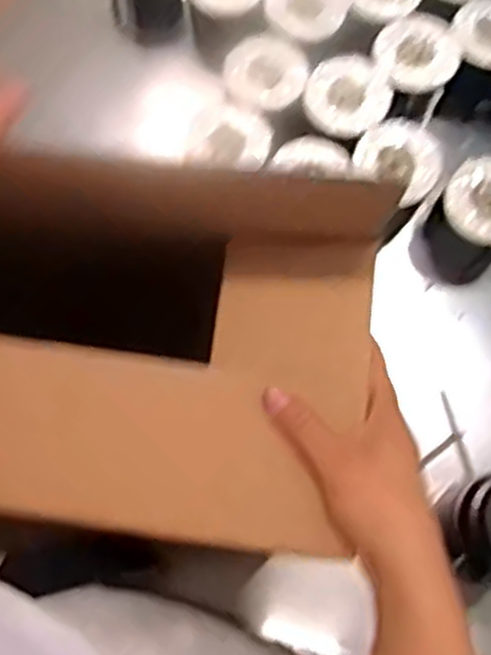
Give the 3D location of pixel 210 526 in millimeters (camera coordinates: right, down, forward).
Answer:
(-22, 116, 490)

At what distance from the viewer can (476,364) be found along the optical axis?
41.75 inches

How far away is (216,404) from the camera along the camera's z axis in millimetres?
499

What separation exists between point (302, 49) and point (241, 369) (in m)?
0.534

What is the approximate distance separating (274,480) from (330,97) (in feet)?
1.746

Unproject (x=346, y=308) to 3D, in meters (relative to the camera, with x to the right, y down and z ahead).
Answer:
(0.062, -0.013, 0.517)

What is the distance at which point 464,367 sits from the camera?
1067mm

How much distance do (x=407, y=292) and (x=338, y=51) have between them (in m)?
0.353

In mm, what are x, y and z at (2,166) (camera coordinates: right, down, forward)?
(-158, -105, 501)

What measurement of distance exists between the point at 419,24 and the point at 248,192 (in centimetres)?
53.9

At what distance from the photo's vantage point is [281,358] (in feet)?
1.656

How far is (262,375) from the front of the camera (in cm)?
50.1

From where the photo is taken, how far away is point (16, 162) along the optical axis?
50.0 cm

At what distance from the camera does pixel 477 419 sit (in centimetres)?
104.4

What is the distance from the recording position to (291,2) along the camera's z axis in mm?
905

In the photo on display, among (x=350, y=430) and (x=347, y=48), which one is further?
(x=347, y=48)

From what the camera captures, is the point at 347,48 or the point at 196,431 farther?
the point at 347,48

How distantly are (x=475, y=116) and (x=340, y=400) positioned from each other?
63.2 cm

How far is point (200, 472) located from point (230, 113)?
1.694 feet

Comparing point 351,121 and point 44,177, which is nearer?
point 44,177

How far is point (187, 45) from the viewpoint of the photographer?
100.8cm
